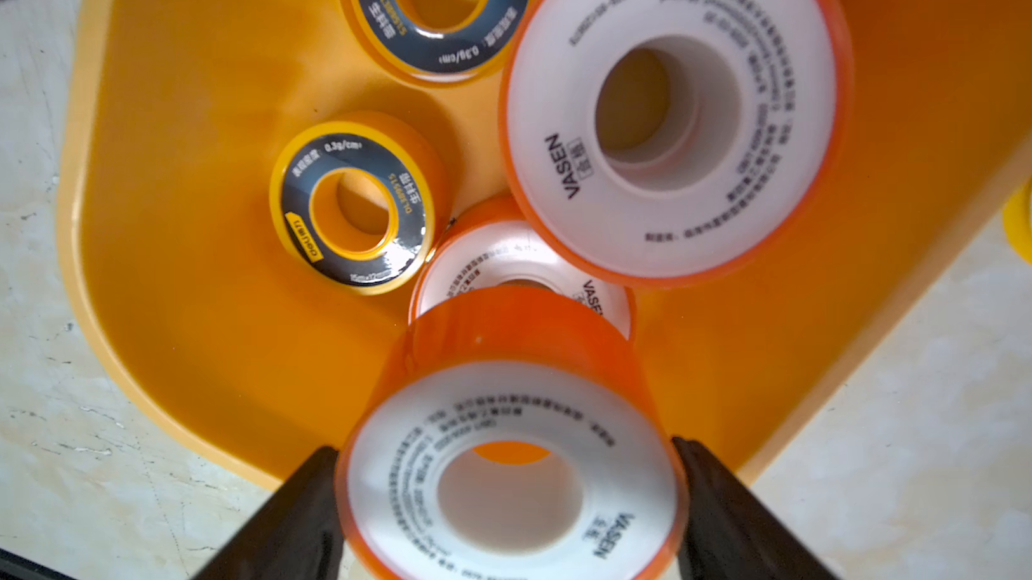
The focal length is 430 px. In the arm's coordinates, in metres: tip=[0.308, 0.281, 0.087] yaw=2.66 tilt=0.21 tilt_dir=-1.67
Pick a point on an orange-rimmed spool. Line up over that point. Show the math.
Orange-rimmed spool: at (552, 535)
Spot straight below the gripper: (511, 471)
Error right in the picture ≈ 0.009 m
Error up in the picture ≈ -0.003 m
Picture right, in the arm's axes = (cos(yaw), sin(yaw)) = (cos(2.66), sin(2.66)) = (-0.886, 0.463)
Picture up, in the arm's axes = (-sin(yaw), cos(yaw)) = (-0.463, -0.886)
Move = error right × picture right + error up × picture up = 0.009 × (-0.886, 0.463) + (-0.003) × (-0.463, -0.886) = (-0.007, 0.007) m
Target = tip + move = (0.308, 0.281) + (-0.007, 0.007) = (0.301, 0.288) m
Length of the move = √((-0.007)² + 0.007²) = 0.010 m
Lined up already (within 0.02 m)? 0.010 < 0.02, so yes
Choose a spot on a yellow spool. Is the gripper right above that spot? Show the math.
Yellow spool: at (362, 157)
Spot straight below the gripper: (511, 471)
Error right in the picture ≈ -0.050 m
Error up in the picture ≈ 0.057 m
Picture right, in the arm's axes = (cos(yaw), sin(yaw)) = (cos(2.66), sin(2.66)) = (-0.886, 0.463)
Picture up, in the arm's axes = (-sin(yaw), cos(yaw)) = (-0.463, -0.886)
Move = error right × picture right + error up × picture up = -0.050 × (-0.886, 0.463) + 0.057 × (-0.463, -0.886) = (0.018, -0.074) m
Target = tip + move = (0.308, 0.281) + (0.018, -0.074) = (0.326, 0.207) m
Length of the move = √(0.018² + (-0.074)²) = 0.076 m
Lined up (within 0.02 m)? 0.076 ≥ 0.02, so no
